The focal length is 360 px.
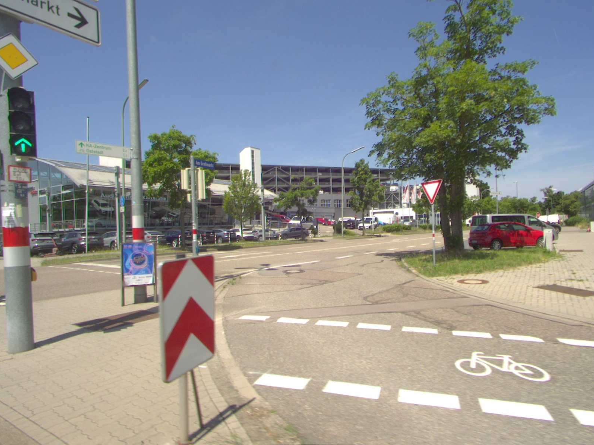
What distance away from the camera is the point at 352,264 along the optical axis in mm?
15094

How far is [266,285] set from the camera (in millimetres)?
9928

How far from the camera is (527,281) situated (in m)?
9.24

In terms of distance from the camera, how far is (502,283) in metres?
9.16

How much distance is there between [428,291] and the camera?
8.59m

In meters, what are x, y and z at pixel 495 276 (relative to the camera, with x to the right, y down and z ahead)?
(5.70, 1.48, 10.29)

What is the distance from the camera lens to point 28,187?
49496 millimetres

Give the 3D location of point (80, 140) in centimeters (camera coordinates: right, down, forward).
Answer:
(-418, -152, 718)

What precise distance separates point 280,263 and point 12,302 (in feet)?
31.8

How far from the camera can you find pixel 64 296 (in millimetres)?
8699

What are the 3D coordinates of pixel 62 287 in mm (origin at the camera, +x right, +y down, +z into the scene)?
(-6511, 1757, 10318)

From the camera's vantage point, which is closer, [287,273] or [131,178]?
[287,273]

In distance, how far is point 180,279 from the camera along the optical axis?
11.4 metres

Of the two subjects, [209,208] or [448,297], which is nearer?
[448,297]

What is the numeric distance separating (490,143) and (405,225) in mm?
51269

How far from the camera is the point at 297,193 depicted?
3198 cm

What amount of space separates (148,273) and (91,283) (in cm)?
442

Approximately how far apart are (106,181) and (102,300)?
3884 centimetres

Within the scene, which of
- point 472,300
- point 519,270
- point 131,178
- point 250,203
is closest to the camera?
point 472,300

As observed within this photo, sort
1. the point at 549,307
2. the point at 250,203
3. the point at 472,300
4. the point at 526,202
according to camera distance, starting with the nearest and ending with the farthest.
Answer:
1. the point at 549,307
2. the point at 472,300
3. the point at 250,203
4. the point at 526,202

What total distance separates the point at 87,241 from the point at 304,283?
64.7ft

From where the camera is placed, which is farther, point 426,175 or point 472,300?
point 426,175

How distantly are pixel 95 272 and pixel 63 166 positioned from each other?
36.7 meters
